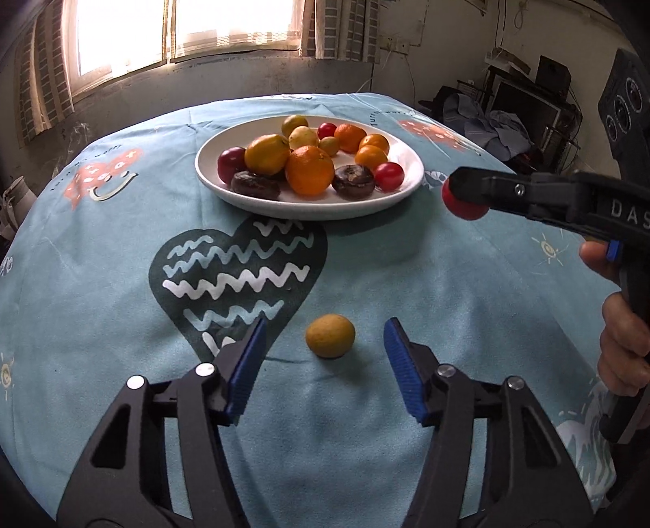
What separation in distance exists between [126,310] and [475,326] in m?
0.25

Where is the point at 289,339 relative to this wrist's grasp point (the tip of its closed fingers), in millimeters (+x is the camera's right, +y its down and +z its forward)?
(-22, 15, 14)

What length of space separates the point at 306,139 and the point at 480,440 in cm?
32.5

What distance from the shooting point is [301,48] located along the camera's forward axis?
0.71 m

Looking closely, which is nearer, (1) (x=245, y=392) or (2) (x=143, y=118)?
(1) (x=245, y=392)

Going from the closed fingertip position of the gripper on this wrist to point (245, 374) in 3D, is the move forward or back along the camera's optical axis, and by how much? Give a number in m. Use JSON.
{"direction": "back", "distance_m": 0.050}

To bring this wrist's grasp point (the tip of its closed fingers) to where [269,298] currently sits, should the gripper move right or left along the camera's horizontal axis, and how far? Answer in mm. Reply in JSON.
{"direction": "left", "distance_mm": 37}

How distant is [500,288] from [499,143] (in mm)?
970

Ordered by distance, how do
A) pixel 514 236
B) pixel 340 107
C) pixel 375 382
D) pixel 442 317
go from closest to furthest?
pixel 375 382, pixel 442 317, pixel 514 236, pixel 340 107

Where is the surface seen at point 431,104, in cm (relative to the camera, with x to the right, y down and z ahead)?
(55.1, -79.6, 103.6)

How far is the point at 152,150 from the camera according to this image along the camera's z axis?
11.04 inches

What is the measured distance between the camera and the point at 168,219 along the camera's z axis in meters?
0.20

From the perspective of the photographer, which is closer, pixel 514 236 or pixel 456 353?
pixel 456 353

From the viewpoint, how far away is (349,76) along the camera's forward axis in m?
0.94

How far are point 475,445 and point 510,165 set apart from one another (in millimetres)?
1034

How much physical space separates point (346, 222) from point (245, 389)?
168 mm

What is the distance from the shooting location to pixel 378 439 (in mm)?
105

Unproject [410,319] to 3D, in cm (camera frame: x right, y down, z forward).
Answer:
(5.8, 4.2, 15.8)

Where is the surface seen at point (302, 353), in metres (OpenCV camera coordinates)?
(-0.013, 0.057, 0.140)

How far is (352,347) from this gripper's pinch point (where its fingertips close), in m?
0.03

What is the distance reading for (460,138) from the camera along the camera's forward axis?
0.43 meters

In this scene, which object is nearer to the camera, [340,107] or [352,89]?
[340,107]

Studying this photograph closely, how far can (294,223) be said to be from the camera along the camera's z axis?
8.31 inches

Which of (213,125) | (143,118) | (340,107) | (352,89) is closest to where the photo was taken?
(213,125)

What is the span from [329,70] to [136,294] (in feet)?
3.80

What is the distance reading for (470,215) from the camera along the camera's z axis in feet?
0.39

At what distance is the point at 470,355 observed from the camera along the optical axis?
136mm
